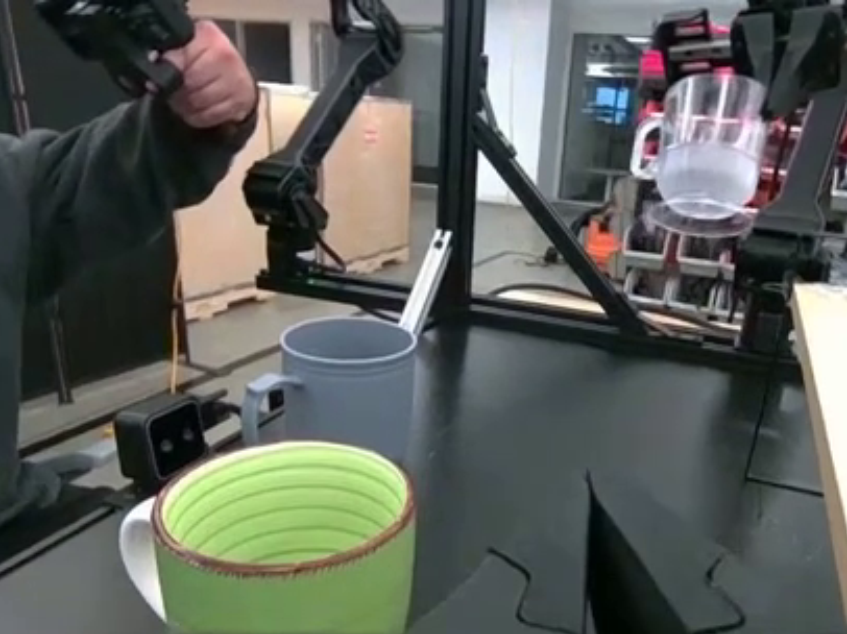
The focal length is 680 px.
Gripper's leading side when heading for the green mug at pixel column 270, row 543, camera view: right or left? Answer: Left
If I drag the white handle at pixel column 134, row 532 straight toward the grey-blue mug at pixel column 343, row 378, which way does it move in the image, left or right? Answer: Right
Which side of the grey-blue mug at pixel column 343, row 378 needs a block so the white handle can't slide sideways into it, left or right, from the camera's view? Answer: Left
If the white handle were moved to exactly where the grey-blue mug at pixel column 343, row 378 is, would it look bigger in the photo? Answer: No
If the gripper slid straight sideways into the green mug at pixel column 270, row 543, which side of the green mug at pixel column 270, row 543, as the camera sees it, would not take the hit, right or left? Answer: Left
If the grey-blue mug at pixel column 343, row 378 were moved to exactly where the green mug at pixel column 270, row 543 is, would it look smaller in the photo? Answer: No
